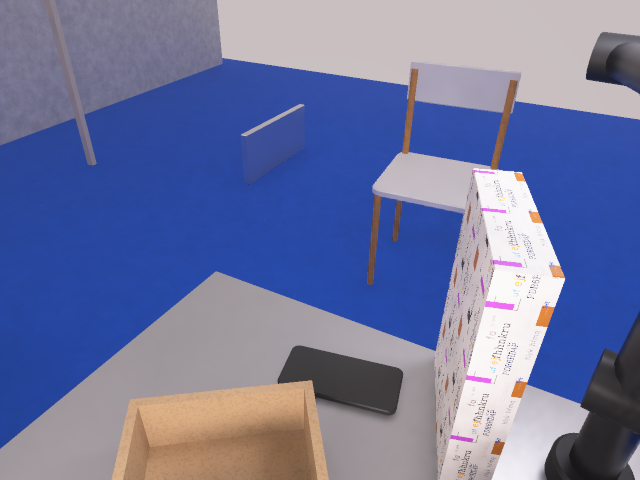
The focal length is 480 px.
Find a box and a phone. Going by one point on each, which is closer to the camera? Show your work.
Box: at (491, 322), depth: about 39.2 cm
Phone: at (345, 379), depth: about 63.5 cm
Comparison: 39.2 < 63.5
Closer: box
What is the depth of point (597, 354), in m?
1.746
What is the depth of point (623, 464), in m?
0.472
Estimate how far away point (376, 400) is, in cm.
60.7
